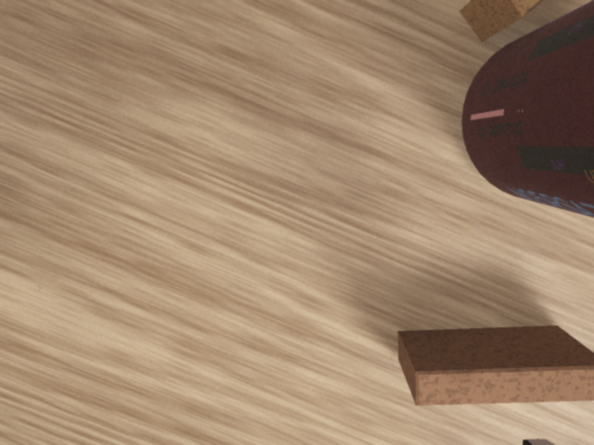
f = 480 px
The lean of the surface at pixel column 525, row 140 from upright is 0 deg.
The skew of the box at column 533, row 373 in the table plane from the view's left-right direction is 3 deg.
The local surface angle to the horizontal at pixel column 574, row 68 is 90 deg.
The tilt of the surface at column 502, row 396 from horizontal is 0 deg.
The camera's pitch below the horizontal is 80 deg.
